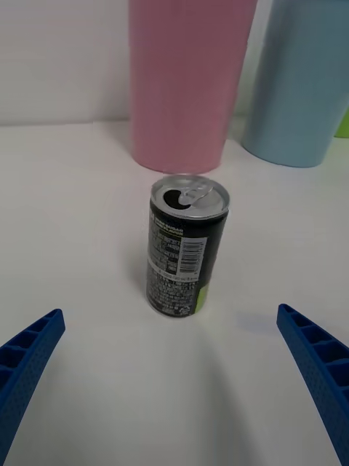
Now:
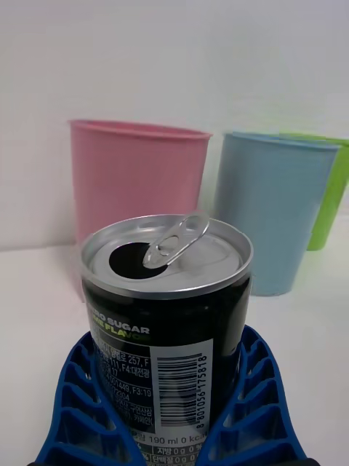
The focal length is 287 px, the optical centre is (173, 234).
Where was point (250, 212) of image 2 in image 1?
[293, 76]
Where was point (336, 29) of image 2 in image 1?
out of view
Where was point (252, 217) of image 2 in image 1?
[294, 81]
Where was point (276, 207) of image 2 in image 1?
[320, 70]
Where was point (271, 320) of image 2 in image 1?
[299, 181]
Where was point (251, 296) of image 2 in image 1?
[282, 165]
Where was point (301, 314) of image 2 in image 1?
[327, 180]
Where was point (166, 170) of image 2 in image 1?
[219, 15]
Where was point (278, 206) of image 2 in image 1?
[322, 68]
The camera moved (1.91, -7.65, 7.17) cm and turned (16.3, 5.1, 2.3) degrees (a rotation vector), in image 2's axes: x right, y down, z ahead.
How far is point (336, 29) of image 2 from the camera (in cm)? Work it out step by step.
Match in image 1: out of view, so can't triangulate
Depth ≈ 58.6 cm
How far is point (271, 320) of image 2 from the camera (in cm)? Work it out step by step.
Match in image 1: (299, 181)
Lens distortion: small
Corrected for the turn = (299, 181) rotated by (-16.3, -5.1, -2.3) degrees = (268, 259)
Disparity in y = 259 - 320 = -61 px
Pixels from centre = 259 - 234 = 25 px
Depth = (focal length × move down - pixels from centre × move ahead) / disparity = (287 × (-7.65) - 25 × 7.17) / (-61) = (-2195.55 - 179.25) / (-61) = -2374.8 / (-61) = 38.9 cm
